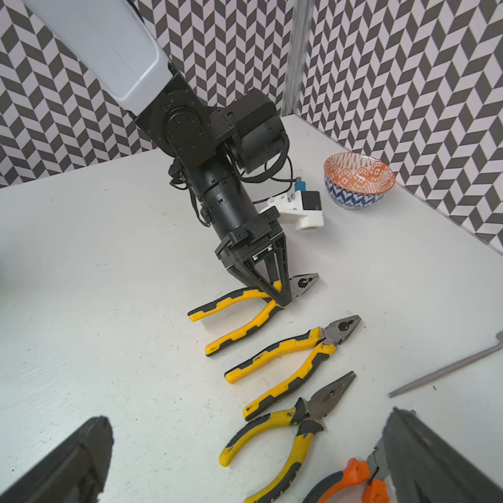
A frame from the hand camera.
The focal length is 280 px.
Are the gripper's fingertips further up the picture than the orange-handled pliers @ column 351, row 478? Yes.
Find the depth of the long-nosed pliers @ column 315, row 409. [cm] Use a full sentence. The long-nosed pliers @ column 315, row 409 are at a depth of 28.0 centimeters.
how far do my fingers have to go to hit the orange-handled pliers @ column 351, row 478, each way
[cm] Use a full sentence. The end effector reaches the orange-handled pliers @ column 351, row 478 with its fingertips after moving 10.2 centimeters to the right, 17.5 centimeters down and 7.8 centimeters forward.
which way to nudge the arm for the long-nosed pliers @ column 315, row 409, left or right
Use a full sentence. Relative to my fingers, the long-nosed pliers @ column 315, row 409 are on my right.
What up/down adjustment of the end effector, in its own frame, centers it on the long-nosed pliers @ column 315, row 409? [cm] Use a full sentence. The up/down offset of the long-nosed pliers @ column 315, row 409 from the tool axis, in the gripper frame, is 15.9 centimeters down.
